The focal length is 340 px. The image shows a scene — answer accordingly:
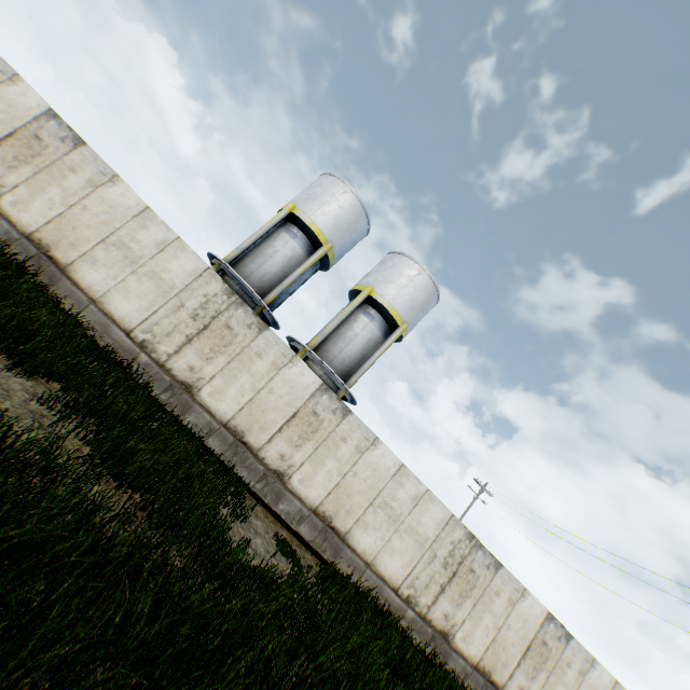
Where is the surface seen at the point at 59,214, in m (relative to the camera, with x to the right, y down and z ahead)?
(-7.89, -3.62, 9.55)

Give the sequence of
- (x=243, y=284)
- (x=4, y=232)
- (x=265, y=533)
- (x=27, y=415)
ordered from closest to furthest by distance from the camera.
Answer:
(x=27, y=415)
(x=265, y=533)
(x=4, y=232)
(x=243, y=284)

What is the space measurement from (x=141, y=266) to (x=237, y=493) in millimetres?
6845

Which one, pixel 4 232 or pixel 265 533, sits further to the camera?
pixel 4 232

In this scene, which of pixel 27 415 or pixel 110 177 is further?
pixel 110 177

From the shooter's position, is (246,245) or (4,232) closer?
(4,232)

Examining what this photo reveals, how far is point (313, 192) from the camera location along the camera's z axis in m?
17.8

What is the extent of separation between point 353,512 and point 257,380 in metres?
5.00

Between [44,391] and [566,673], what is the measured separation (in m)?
17.1

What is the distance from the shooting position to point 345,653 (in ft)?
18.8

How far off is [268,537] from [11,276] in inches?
321

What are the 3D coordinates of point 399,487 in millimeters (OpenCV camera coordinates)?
(1735, 4551, 10992)

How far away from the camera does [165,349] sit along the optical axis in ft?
32.2

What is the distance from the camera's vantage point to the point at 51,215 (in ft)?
31.1

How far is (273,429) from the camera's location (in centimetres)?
1027

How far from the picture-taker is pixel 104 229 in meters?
9.77

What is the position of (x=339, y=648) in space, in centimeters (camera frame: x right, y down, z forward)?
(-10, 502, 570)

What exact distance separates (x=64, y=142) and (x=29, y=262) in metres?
3.59

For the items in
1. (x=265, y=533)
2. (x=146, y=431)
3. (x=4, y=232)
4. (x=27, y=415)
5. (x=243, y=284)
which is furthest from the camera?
(x=243, y=284)

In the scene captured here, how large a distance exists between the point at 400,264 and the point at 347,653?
16073mm

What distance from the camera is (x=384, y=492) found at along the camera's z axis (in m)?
10.9

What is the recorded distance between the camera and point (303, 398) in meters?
10.6

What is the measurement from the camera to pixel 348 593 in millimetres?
8961
